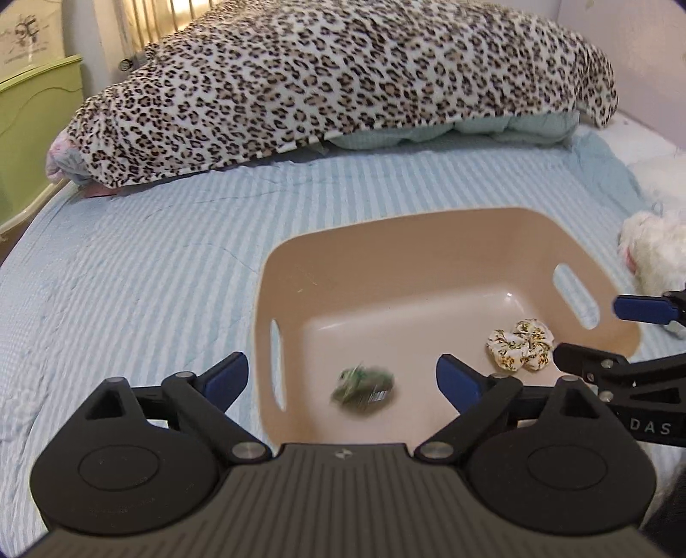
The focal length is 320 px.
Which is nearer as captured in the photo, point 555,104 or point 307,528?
point 307,528

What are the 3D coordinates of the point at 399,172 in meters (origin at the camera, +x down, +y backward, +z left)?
(-0.201, -0.578, -0.105)

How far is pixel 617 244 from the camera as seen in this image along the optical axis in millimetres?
394

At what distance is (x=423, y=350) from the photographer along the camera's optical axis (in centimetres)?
31.3

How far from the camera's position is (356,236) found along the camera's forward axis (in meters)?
0.289

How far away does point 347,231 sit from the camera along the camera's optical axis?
28.3 centimetres

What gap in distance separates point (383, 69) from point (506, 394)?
0.611 meters

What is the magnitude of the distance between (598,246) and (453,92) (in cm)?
40.5

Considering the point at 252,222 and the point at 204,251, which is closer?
the point at 204,251

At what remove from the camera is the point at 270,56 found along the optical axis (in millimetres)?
498

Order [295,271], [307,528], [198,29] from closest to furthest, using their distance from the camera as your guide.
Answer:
[307,528], [295,271], [198,29]

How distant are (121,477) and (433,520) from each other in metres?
0.058

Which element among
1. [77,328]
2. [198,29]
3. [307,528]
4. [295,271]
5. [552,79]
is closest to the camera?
[307,528]

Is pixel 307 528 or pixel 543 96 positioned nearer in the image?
pixel 307 528

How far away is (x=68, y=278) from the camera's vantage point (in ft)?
1.379

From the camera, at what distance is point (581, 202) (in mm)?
479

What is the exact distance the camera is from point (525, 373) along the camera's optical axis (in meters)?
0.275

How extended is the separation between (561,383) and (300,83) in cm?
61.7

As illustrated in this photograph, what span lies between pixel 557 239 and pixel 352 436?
276mm

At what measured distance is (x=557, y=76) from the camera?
49.0cm

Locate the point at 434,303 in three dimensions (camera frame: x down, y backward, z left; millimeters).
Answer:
(27, -350, -103)

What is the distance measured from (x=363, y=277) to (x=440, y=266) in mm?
84

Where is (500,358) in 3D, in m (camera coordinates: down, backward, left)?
(0.078, -0.280, -0.153)
